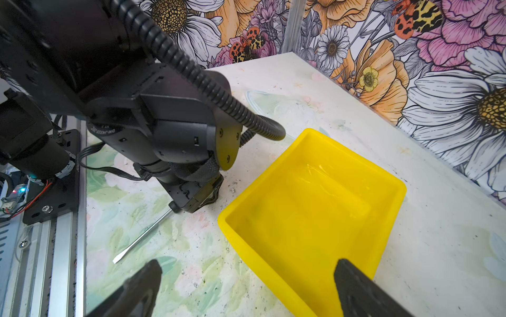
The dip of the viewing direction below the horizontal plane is 50 degrees.
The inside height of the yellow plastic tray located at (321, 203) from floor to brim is 75 millimeters.
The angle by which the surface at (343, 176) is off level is 89 degrees.
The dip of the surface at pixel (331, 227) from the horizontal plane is 1 degree.
